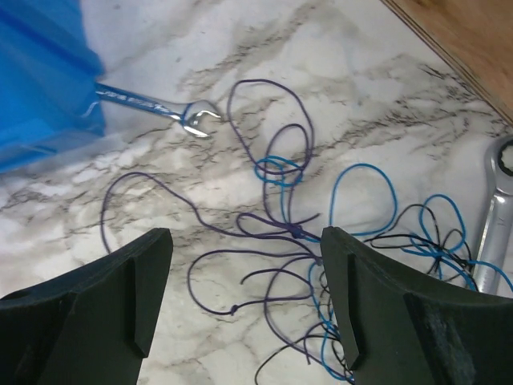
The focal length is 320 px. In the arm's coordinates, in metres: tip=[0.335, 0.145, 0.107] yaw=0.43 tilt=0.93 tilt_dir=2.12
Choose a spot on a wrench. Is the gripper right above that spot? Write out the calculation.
Wrench: pixel (153, 105)
Going straight down, the gripper lands at: (270, 225)
Offset right in the picture ≈ -0.092 m
Offset up in the picture ≈ 0.096 m
Picture right, in the arm's axes = (cos(yaw), sin(yaw)) = (cos(0.43), sin(0.43)) = (0.909, 0.417)
Picture up, in the arm's axes = (-sin(yaw), cos(yaw)) = (-0.417, 0.909)
Move = offset right * picture right + offset up * picture up = -0.092 * (0.909, 0.417) + 0.096 * (-0.417, 0.909) = (-0.124, 0.049) m
Target = tip + move = (0.335, 0.145) + (-0.124, 0.049) = (0.211, 0.194) m
Distance to move = sqrt((-0.124)^2 + 0.049^2) = 0.133 m
Lined up (within 0.02 m)? 0.133 >= 0.02, so no
